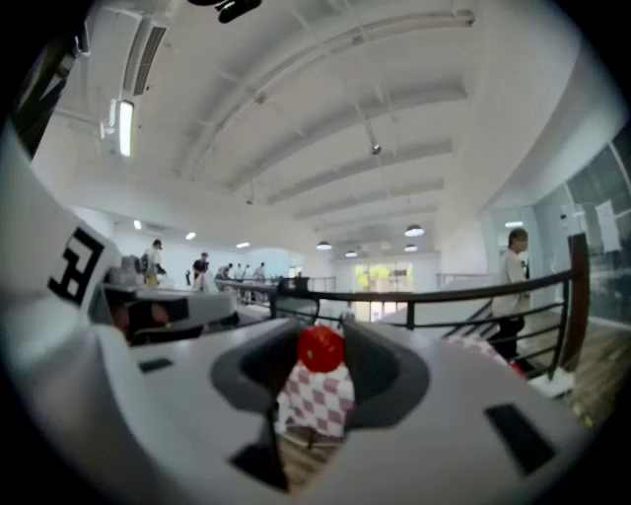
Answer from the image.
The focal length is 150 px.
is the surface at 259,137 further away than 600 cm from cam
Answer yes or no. no
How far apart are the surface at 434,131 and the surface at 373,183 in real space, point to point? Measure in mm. 2187
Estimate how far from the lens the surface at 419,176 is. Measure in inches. 134.0
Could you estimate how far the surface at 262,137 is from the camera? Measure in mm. 2401
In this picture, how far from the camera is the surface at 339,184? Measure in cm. 421.1
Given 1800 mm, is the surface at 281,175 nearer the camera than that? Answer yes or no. no
